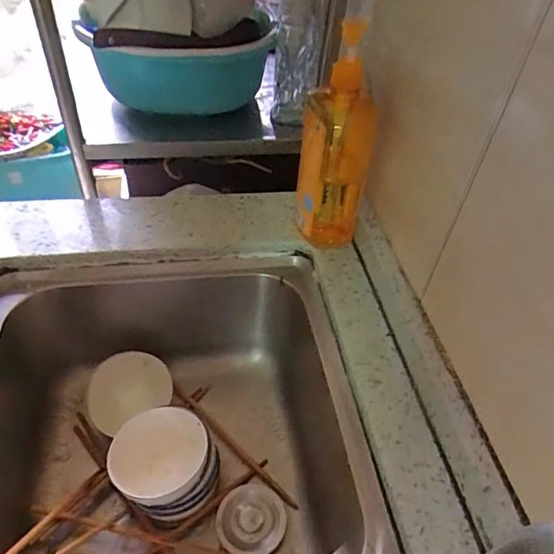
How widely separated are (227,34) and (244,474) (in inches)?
24.92

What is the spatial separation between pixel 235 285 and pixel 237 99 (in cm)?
30.6

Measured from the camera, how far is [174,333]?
739mm

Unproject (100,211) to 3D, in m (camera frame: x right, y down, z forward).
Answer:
(-0.247, -0.091, 0.667)

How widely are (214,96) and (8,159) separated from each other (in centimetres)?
96.5

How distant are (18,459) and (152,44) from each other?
0.567m

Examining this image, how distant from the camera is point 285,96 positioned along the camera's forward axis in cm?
83.0

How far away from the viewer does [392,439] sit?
45.4cm

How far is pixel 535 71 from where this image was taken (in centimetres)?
59.9

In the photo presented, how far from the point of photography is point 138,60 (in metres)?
0.654

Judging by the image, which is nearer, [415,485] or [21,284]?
[415,485]

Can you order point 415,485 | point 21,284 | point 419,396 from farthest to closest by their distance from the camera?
point 21,284 > point 419,396 > point 415,485

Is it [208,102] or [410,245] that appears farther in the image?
[208,102]

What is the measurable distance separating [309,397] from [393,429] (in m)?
0.230

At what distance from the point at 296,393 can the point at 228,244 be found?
23.8 cm

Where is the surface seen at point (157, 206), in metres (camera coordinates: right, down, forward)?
(-0.169, -0.100, 0.677)

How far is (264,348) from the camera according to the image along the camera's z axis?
76.3 cm

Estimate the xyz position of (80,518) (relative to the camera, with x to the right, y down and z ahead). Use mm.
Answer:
(-229, 282, 557)

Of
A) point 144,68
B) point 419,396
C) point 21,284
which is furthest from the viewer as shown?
point 144,68

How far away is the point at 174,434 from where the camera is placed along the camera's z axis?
0.580 metres

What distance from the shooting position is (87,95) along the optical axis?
42.11 inches

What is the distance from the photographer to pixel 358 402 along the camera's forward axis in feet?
1.616
